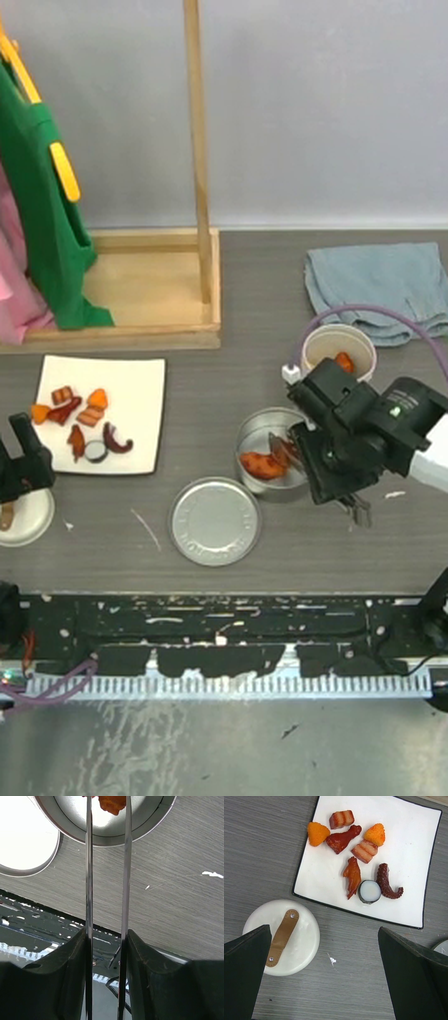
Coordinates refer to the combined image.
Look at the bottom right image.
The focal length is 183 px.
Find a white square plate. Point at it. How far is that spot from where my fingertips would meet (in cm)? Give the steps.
Where the fingertips would meet: pixel (324, 929), depth ≈ 14.9 cm
White square plate: pixel (410, 889), depth ≈ 30.3 cm
Ahead = object depth - fingertip depth = 30.3 - 14.9 = 15.4 cm
Right of the fingertips ≈ 14.2 cm
Down from the fingertips ≈ -4.9 cm
Total distance = √(ahead² + right² + down²) = √(15.4² + 14.2² + (-4.9)²) = 21.5 cm
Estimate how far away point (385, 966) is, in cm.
13.0
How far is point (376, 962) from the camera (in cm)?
29.8
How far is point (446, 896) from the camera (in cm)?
33.3
